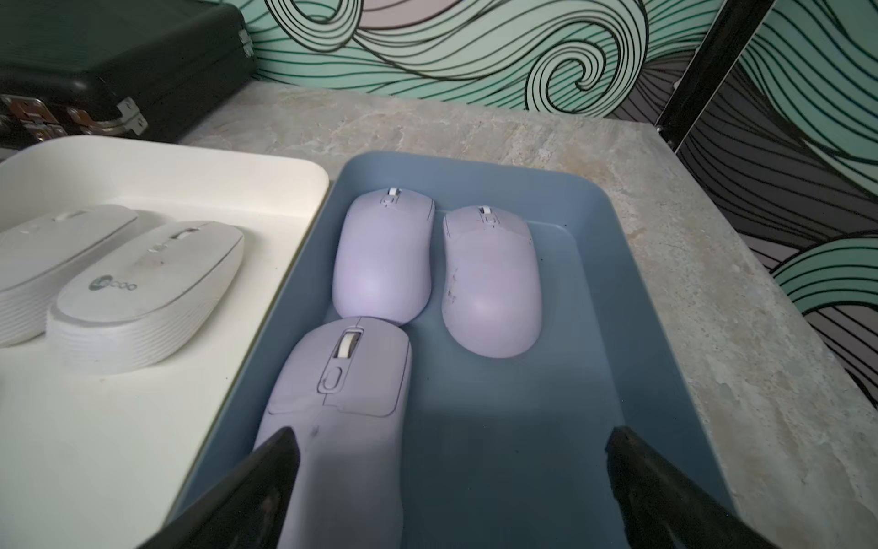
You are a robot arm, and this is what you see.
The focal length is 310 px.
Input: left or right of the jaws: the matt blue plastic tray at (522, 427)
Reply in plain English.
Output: It's right for the matt blue plastic tray at (522, 427).
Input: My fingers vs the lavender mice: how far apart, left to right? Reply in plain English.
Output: Just about 1.4 inches left.
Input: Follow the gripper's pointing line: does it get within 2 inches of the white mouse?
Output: No.
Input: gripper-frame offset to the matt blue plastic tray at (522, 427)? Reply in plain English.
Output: The fingertips will meet the matt blue plastic tray at (522, 427) after a gripper-frame move of 1.6 inches right, 2.0 inches down and 1.8 inches forward.
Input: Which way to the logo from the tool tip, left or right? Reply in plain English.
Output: I'd say left.
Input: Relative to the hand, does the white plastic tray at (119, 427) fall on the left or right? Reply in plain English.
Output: Left, that's it.
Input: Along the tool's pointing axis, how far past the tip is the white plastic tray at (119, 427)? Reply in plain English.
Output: I'd say 1.2 inches.
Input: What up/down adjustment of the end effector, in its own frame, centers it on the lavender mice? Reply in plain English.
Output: 0.6 inches up relative to the gripper axis.
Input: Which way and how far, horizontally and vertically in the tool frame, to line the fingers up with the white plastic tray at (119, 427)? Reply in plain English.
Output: To center the white plastic tray at (119, 427) on the tool axis, the gripper moves 5.8 inches left and 1.3 inches down.
